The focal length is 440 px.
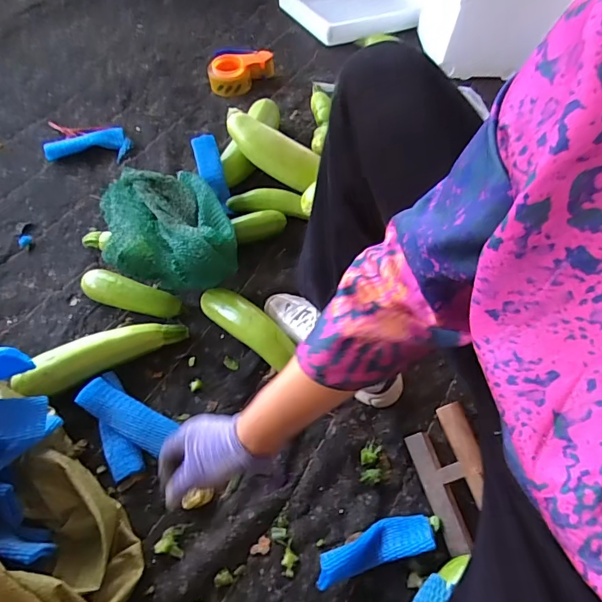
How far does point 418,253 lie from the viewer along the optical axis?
0.293 meters

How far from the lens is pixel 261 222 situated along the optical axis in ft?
2.696

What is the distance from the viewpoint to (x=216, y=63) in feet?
3.412

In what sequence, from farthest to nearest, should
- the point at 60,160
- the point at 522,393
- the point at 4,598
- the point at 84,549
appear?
the point at 60,160, the point at 84,549, the point at 4,598, the point at 522,393

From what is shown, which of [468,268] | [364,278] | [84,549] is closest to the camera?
[468,268]

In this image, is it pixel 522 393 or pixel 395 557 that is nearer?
pixel 522 393

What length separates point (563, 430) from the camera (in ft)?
0.763

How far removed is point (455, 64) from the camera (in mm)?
1114

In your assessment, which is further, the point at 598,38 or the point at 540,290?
the point at 540,290

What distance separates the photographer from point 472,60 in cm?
111.0

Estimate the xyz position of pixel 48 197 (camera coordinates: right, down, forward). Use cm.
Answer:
(-51.0, -20.8, 88.2)

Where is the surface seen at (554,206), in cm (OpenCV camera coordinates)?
(11.1, -4.1, 19.2)

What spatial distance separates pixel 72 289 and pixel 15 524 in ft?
1.279

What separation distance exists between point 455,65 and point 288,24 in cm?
48.0

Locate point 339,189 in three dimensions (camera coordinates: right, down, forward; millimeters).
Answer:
(45, -131, 513)

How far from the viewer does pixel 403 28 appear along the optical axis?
1250 millimetres

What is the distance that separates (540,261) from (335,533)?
1.697ft

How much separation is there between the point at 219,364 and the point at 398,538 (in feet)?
1.193

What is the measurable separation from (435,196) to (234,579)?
1.736 feet

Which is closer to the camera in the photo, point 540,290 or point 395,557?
point 540,290

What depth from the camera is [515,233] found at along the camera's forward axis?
207 millimetres

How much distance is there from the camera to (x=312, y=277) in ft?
2.014

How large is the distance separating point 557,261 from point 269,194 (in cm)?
70.4
